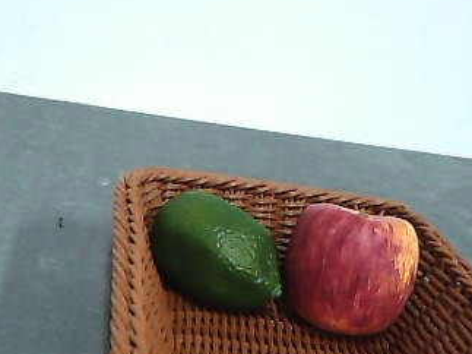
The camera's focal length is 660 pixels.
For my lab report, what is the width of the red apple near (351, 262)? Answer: My estimate is 2.7 inches.
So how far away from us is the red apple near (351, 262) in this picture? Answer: 13.5 inches.
